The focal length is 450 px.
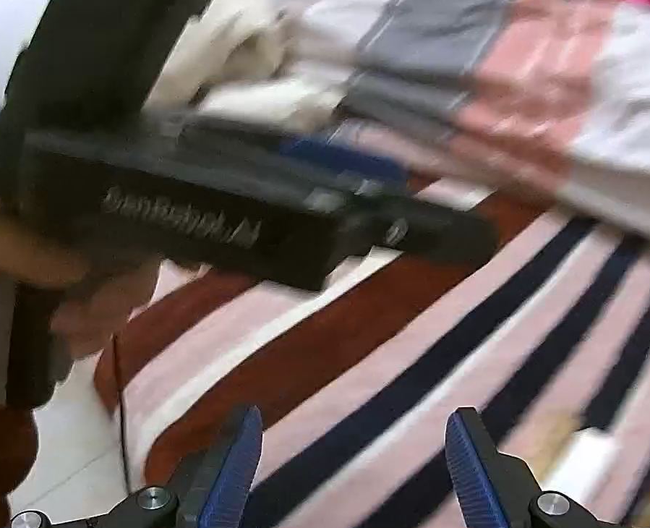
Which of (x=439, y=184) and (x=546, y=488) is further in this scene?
(x=439, y=184)

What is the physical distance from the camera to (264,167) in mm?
93

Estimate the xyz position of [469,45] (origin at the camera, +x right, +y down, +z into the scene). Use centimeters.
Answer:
(20.4, -32.1, 56.8)

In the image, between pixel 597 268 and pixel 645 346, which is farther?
pixel 597 268

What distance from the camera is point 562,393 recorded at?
31.6 cm

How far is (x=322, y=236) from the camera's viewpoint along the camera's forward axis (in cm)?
8.4

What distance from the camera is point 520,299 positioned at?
1.340 ft

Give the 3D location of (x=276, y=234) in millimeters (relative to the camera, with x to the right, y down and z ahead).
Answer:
(-9, -6, 85)

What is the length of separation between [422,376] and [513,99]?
1.266ft

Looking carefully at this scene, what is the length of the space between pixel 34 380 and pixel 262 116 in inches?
23.63

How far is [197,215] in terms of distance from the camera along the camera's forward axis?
8.5cm

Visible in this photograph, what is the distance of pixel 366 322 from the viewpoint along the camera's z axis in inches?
16.09

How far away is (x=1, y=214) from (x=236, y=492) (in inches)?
3.75

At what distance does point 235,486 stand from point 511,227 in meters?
0.490

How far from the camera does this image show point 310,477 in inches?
11.71

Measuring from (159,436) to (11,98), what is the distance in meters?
0.331

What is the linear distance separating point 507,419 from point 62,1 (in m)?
0.358

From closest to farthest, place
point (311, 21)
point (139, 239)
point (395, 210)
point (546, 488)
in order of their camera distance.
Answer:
point (139, 239), point (395, 210), point (546, 488), point (311, 21)

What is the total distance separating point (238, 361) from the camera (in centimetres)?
39.2

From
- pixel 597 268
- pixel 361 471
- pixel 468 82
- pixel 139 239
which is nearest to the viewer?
pixel 139 239

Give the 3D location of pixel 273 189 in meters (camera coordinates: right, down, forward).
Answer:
(-0.010, -0.014, 0.084)

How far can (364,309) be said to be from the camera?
0.424 m

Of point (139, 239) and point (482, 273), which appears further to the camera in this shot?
point (482, 273)
